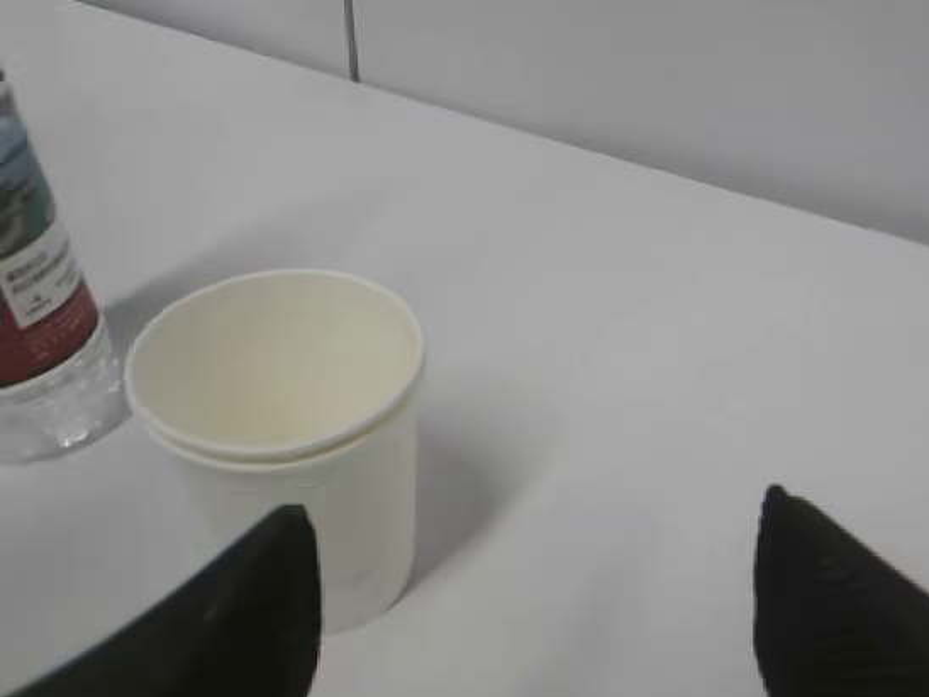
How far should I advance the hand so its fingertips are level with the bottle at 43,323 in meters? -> Roughly 0.156 metres ahead of the tips.
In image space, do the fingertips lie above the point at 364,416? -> No.
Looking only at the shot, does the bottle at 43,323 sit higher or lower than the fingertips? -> The bottle at 43,323 is higher in the shot.
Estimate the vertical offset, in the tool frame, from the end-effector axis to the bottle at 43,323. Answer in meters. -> It's 0.022 metres down in the gripper's frame.
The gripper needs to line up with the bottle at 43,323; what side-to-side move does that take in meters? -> Looks like 0.156 metres left.
